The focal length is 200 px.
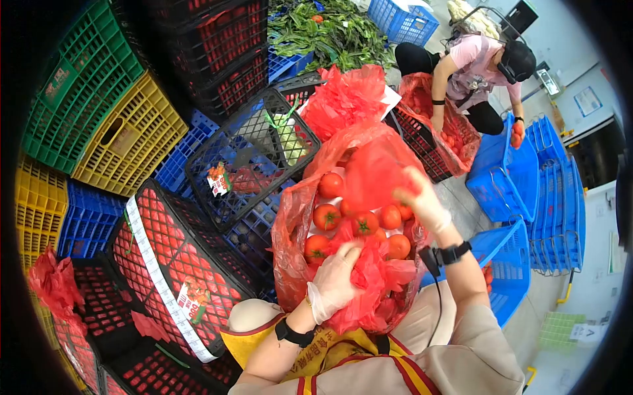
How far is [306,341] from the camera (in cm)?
28.1

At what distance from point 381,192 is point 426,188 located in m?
0.092

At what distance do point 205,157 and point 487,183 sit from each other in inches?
55.55

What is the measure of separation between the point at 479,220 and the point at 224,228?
1439 millimetres

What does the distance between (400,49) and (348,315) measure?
1.167 metres

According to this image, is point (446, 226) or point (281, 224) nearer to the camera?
point (446, 226)

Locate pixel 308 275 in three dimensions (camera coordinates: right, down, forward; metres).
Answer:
(-0.034, 0.157, 0.410)

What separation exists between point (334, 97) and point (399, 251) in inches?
24.07

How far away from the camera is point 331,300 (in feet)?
0.931

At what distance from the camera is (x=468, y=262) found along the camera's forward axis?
0.302m

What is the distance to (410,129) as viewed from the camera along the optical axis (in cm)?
90.0

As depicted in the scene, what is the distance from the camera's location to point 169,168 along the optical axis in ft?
2.283

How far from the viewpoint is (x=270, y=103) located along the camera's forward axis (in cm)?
65.6

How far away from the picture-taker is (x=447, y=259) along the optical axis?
335 mm

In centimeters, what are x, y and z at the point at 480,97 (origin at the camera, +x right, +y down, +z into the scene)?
(92.4, -62.2, 81.2)

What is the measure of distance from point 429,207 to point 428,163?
0.735 metres

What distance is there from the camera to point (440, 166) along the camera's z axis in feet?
2.944

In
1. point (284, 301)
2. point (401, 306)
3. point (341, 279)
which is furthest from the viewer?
point (401, 306)

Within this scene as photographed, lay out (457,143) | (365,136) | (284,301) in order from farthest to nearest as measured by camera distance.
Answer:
(457,143)
(284,301)
(365,136)

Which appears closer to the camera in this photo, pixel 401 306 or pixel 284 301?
pixel 284 301

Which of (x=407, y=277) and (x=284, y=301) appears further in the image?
(x=284, y=301)

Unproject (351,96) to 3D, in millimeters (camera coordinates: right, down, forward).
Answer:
(110, -431, 740)

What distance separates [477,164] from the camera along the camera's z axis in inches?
38.63
